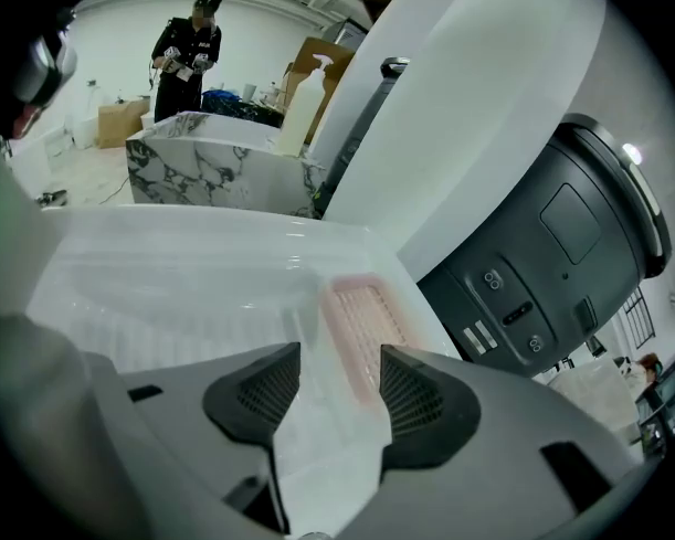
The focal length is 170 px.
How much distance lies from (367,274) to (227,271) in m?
0.149

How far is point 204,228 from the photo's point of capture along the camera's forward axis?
0.442 feet

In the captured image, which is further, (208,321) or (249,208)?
(249,208)

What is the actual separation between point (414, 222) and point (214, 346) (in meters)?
0.262

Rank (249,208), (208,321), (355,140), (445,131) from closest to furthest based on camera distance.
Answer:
(208,321)
(445,131)
(249,208)
(355,140)

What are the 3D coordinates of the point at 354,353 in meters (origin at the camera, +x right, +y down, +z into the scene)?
(0.015, 0.077, 0.144)

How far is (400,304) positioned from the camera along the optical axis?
18.4 cm

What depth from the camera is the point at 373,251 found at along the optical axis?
227mm

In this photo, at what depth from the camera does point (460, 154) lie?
0.469ft

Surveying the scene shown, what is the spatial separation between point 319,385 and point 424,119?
33.9 centimetres

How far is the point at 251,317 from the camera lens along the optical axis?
14.9 cm

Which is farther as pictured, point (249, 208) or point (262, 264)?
point (249, 208)

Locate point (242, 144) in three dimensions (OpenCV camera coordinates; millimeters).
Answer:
(-203, -268, 275)

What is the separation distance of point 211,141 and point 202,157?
0.037m

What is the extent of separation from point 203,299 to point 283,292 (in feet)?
0.247

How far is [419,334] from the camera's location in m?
0.166

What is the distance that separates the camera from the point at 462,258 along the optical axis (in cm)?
38.3

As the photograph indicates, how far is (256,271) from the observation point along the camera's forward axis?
0.488 ft

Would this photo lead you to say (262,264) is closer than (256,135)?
Yes

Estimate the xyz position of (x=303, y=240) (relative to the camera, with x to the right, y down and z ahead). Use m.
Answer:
(-0.040, -0.034, 0.188)

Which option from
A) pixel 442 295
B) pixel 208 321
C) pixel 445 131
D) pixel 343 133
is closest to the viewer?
pixel 208 321

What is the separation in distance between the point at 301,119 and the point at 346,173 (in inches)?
8.43

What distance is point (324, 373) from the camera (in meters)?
0.133
